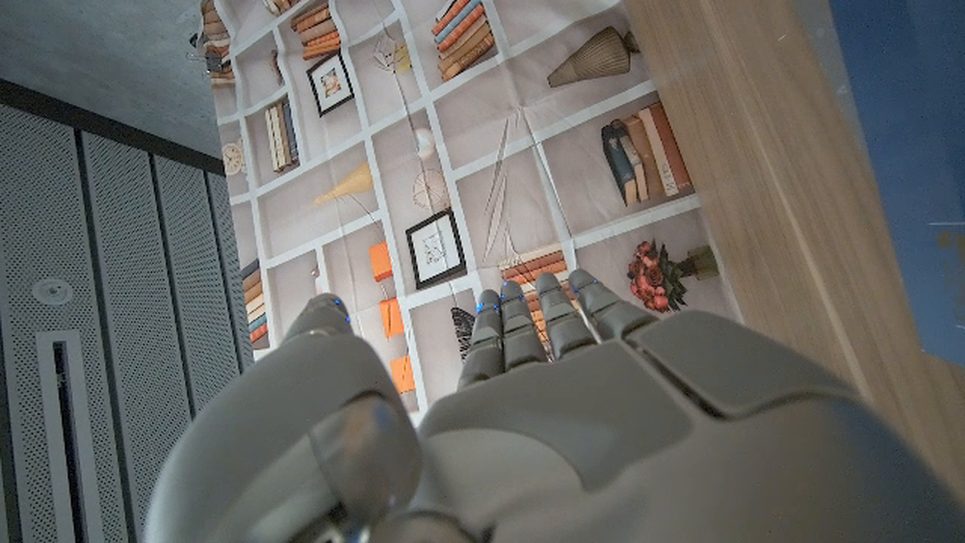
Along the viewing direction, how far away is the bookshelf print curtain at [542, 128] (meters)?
0.54
